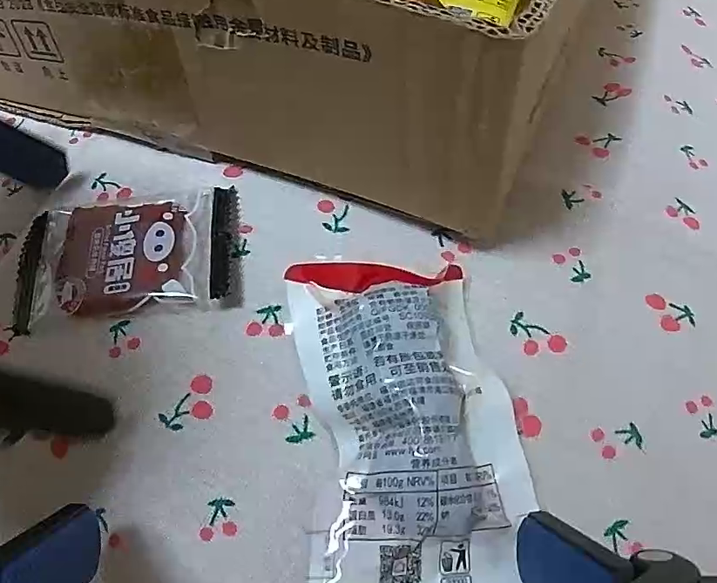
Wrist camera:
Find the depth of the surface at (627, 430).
0.164 metres

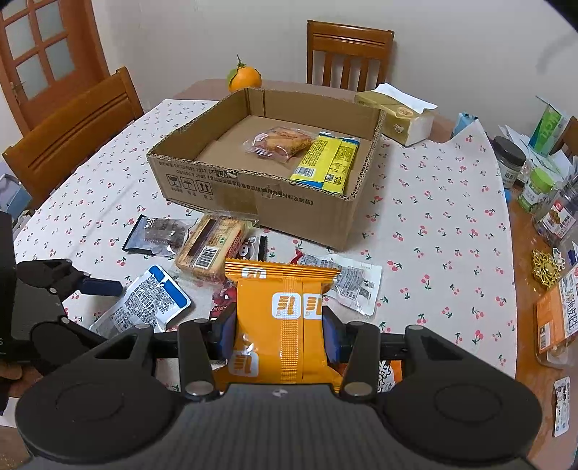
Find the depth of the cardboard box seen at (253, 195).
0.273 metres

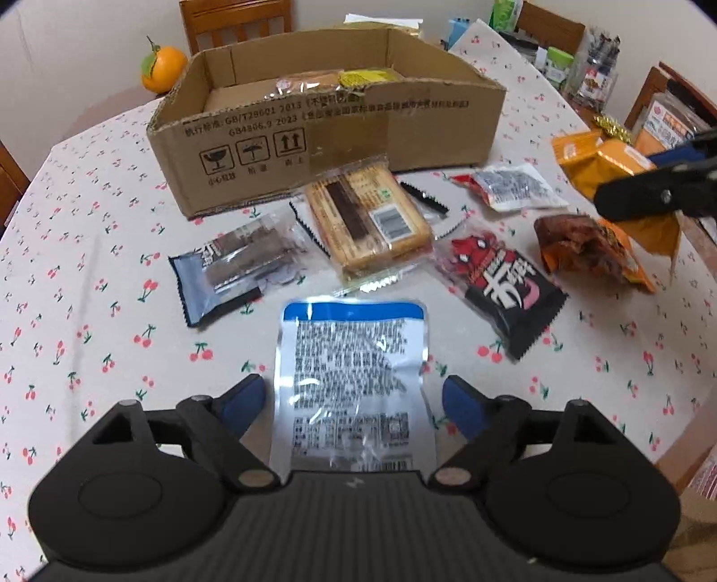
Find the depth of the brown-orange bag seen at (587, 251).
0.182 metres

